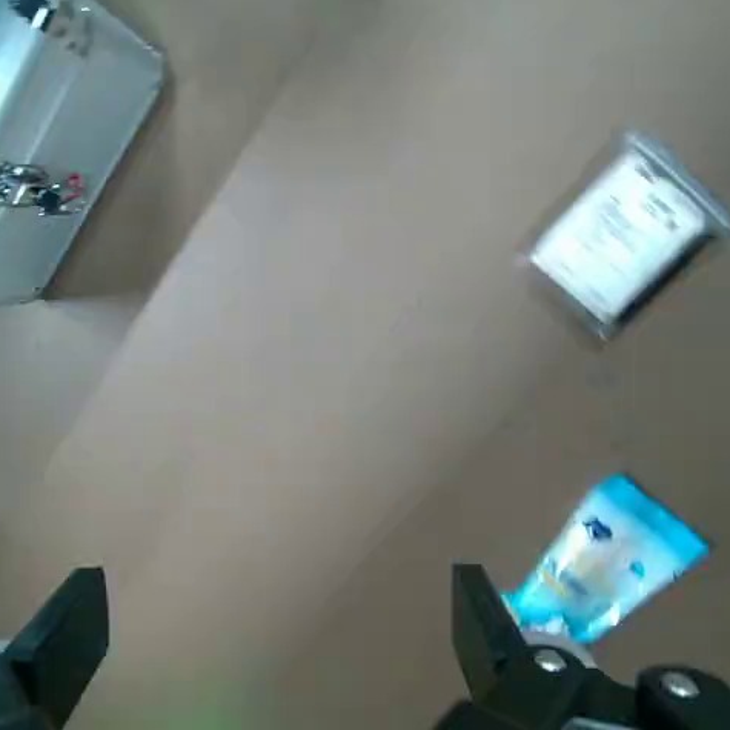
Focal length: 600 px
[INFO] remaining stroke from the gripper tips to the gauze at <630, 229>: 26.6 centimetres.
[INFO] pre-approach TCP alignment for the gauze at <630, 229>: Right by 22.3 centimetres / up by 11.7 centimetres.
